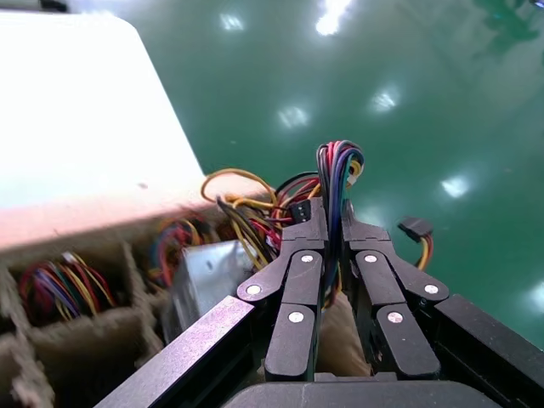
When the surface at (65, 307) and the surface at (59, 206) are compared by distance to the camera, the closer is the surface at (65, 307).
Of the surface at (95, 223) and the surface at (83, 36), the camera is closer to the surface at (95, 223).
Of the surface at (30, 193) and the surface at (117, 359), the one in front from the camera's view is the surface at (117, 359).
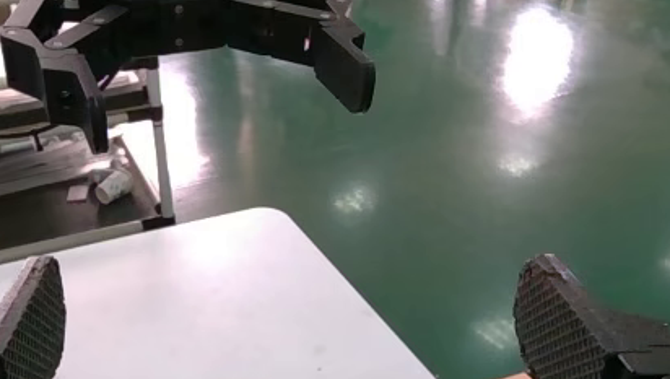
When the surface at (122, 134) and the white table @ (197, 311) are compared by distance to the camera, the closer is the white table @ (197, 311).
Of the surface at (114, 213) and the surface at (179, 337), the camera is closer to the surface at (179, 337).
